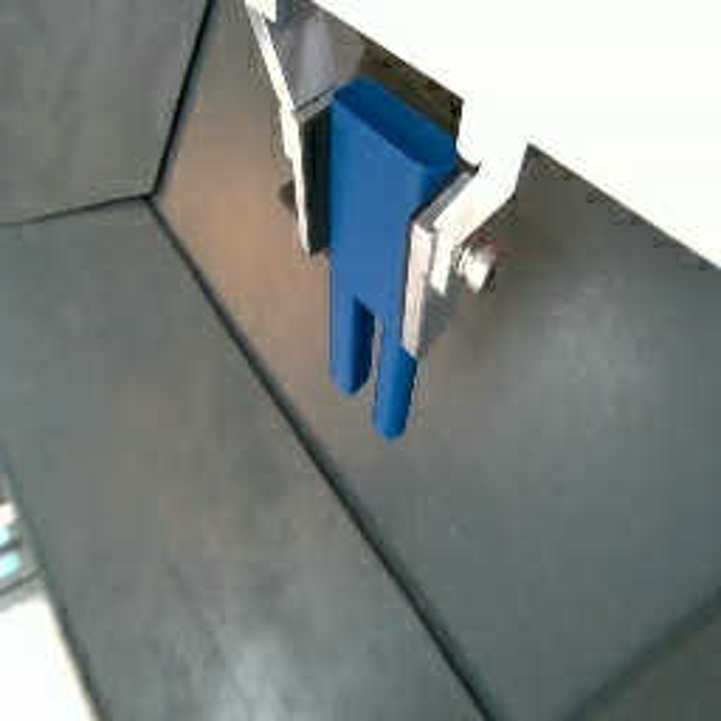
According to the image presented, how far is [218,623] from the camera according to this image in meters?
0.32

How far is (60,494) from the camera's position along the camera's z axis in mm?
361

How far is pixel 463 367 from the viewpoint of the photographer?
298 mm

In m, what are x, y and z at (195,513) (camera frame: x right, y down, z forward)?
(-0.126, 0.093, 0.352)

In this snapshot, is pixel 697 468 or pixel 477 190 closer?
pixel 477 190

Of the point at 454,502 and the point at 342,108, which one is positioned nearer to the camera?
the point at 342,108

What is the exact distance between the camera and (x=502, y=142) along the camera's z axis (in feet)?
0.30

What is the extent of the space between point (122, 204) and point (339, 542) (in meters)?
0.35

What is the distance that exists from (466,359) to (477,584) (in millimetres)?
119

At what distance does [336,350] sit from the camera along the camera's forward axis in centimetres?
18.2

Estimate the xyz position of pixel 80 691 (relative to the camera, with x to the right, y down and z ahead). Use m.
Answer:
(-0.200, 0.183, 0.320)

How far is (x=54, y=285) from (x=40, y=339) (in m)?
0.05

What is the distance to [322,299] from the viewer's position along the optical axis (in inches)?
14.08

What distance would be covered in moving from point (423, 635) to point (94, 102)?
1.513ft

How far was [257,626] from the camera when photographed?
1.059 feet

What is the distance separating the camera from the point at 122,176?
0.45m

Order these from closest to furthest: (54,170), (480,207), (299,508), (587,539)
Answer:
(480,207) < (587,539) < (299,508) < (54,170)

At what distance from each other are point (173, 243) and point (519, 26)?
1.448 feet

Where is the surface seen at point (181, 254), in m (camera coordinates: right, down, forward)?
(-0.174, -0.081, 0.448)

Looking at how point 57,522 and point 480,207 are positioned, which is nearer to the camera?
point 480,207

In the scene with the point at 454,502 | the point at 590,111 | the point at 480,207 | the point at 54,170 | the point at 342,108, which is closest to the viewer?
the point at 590,111

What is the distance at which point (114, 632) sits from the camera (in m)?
0.33

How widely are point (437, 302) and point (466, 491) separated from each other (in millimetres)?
205
